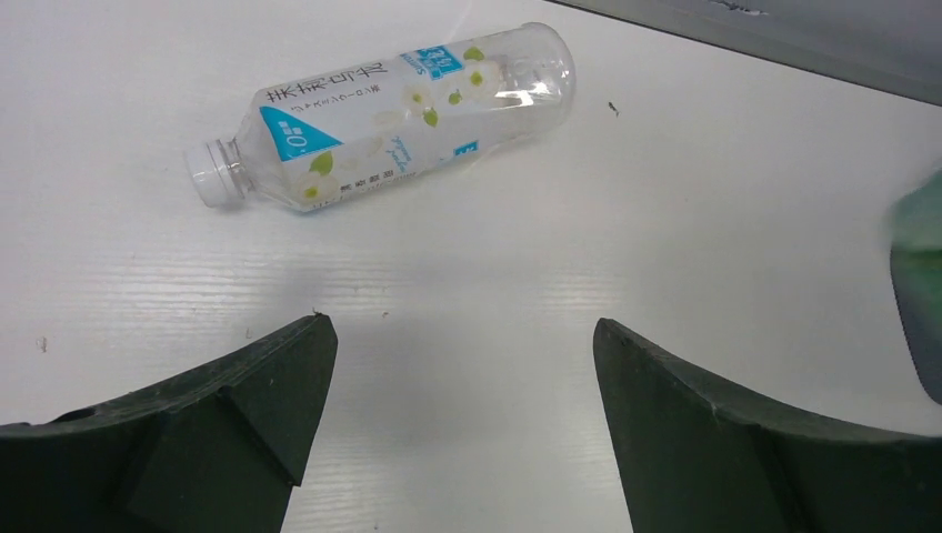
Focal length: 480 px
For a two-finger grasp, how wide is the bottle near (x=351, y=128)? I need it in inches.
2.4
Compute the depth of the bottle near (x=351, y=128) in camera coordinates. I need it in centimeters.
22.9
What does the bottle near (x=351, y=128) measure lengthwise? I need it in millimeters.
207
